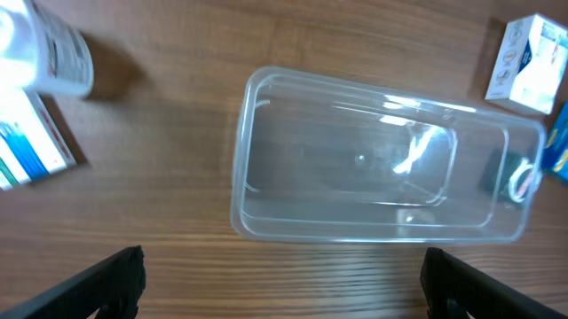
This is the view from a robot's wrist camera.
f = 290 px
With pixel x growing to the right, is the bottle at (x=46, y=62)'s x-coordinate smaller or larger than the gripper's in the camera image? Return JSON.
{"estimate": "smaller"}
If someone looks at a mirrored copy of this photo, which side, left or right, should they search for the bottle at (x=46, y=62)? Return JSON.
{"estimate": "right"}
